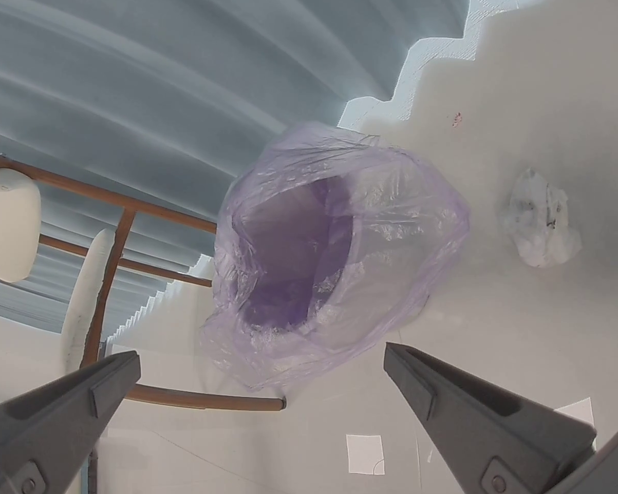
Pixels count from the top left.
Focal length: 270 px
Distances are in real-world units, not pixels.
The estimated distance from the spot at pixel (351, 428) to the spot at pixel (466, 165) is 45.9 cm.
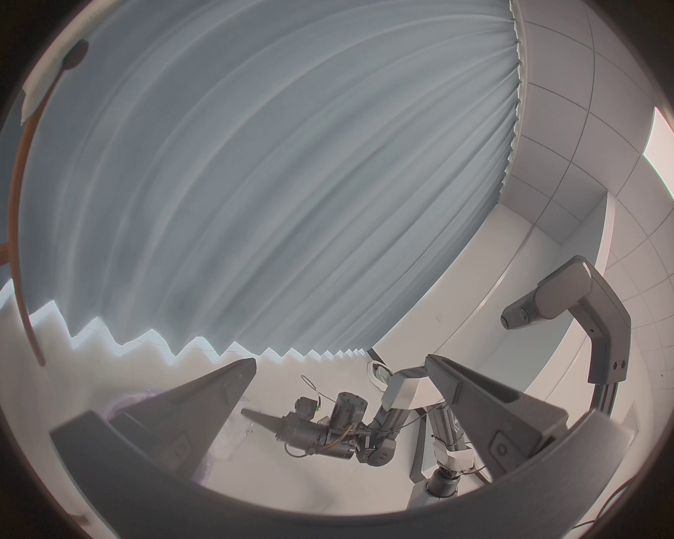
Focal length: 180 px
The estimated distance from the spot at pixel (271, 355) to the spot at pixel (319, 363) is 44.1 cm.
